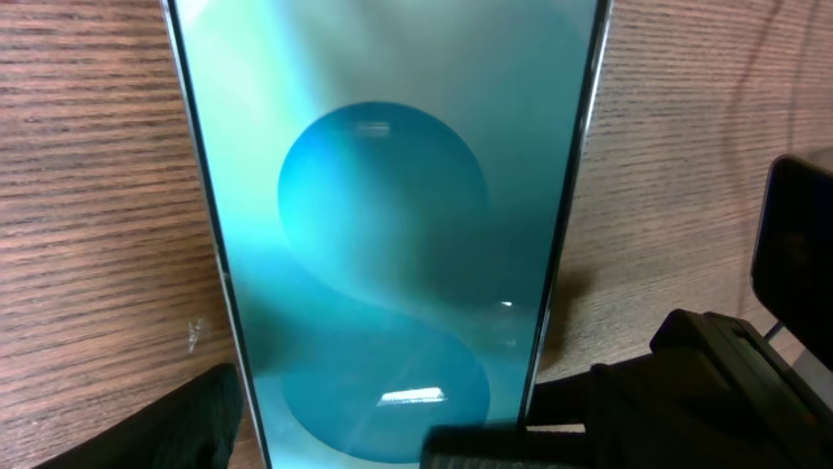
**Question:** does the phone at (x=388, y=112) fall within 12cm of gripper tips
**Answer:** yes

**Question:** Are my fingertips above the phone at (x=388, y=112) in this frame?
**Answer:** no

